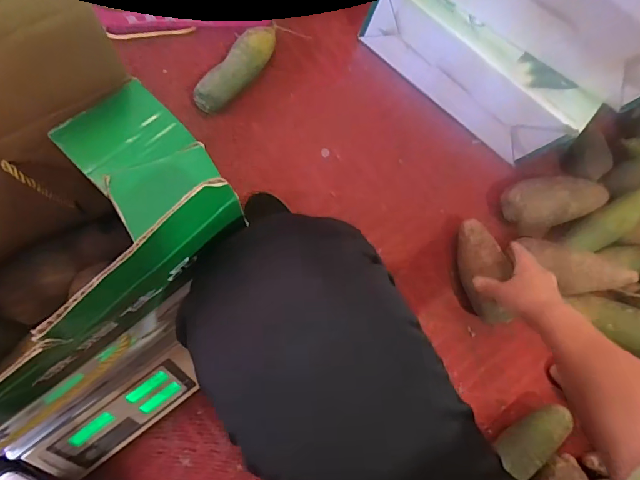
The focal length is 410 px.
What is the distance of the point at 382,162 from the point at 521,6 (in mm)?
274

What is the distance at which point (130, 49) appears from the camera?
26.27 inches

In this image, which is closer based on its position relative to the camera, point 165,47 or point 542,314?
point 542,314

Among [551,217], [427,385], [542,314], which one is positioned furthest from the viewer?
[551,217]

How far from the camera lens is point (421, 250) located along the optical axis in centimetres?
69.6

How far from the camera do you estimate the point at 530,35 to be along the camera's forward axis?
1.937 feet

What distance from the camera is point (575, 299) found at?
2.050 feet

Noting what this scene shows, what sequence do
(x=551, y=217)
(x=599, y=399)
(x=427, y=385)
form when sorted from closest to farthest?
(x=427, y=385)
(x=599, y=399)
(x=551, y=217)

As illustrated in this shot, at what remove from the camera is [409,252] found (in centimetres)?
69.2

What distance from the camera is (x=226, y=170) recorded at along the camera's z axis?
2.204ft

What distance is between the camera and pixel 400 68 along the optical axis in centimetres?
70.7

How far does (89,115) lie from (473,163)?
61.6 centimetres

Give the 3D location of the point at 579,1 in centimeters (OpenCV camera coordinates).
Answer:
(30.0, -27.9, 50.7)

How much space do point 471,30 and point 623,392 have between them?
49.5cm

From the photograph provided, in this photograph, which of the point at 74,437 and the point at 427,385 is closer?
the point at 427,385

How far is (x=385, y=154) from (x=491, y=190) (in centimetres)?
18.6

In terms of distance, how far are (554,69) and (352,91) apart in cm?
29.5

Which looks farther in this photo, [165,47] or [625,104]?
[165,47]

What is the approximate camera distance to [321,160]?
2.237ft

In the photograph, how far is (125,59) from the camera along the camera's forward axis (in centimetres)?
66.9

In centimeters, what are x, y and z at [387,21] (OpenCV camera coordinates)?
(10.4, -34.2, 65.3)

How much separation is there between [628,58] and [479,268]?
1.044 ft

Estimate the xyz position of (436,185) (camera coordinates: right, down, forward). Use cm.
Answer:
(19.4, -9.1, 71.0)
